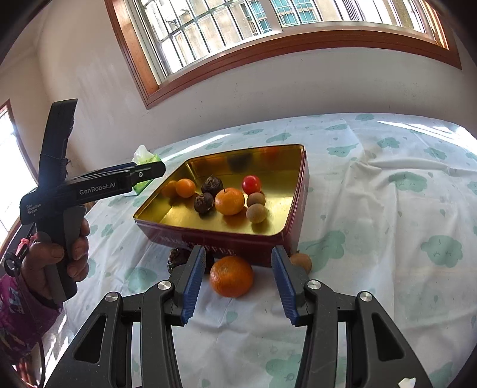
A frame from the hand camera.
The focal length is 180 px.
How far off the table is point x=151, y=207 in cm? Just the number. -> 3.2
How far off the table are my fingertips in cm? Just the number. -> 5.9
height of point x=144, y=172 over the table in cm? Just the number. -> 11.5
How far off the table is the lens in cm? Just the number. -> 16.3
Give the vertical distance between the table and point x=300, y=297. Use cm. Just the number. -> 8.2
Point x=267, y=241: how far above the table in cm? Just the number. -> 4.3
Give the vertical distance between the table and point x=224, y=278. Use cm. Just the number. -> 2.8
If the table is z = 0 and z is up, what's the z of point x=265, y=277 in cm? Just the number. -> 0.0
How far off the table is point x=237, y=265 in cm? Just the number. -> 2.8
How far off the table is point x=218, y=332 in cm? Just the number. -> 0.0
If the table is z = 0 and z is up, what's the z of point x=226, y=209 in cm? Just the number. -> 1.6
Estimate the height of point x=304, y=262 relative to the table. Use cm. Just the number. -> 1.9
